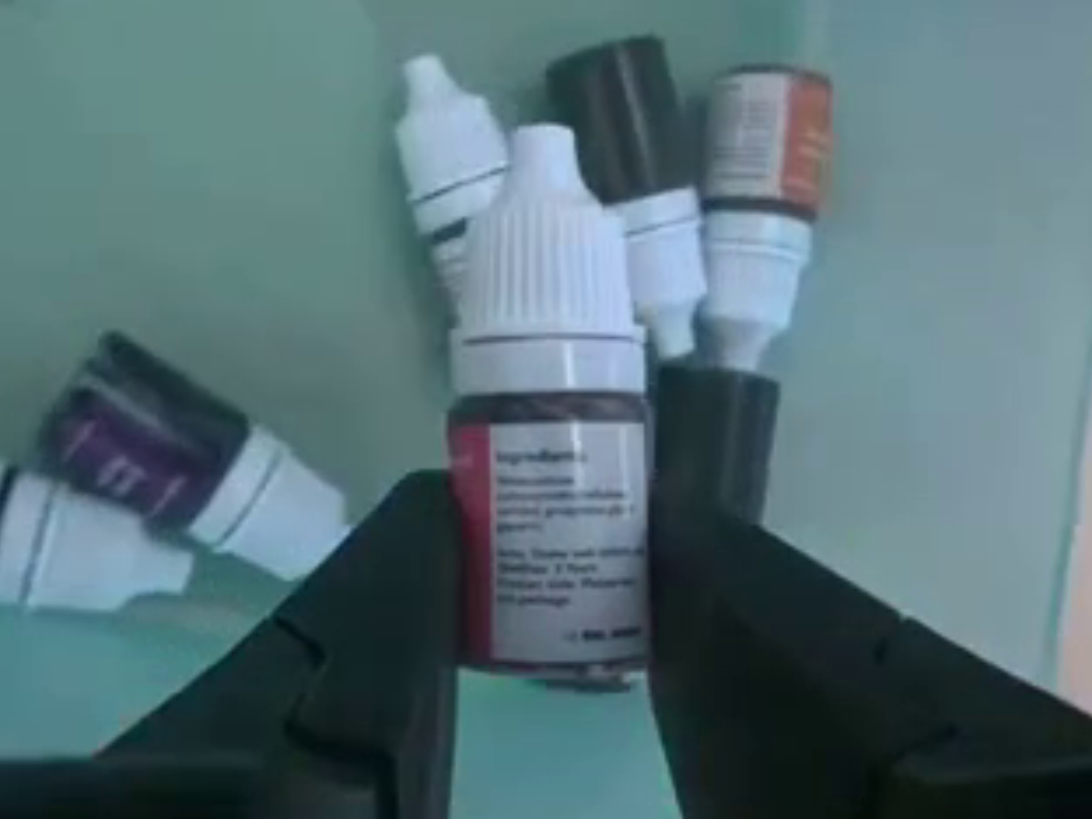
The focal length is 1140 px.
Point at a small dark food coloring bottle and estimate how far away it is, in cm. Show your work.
Position in the image: (547, 344)
Edges: (456, 405), (644, 402)
Span in the image = √((644 − 456)² + (405 − 402)²) = 188 px
Physical span ≈ 1.6 cm
Depth = focal length × physical span ÷ span in the image = 1140 × 1.6 ÷ 188 = 9.7 cm
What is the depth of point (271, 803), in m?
0.036
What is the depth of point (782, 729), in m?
0.070
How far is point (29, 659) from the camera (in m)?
0.163
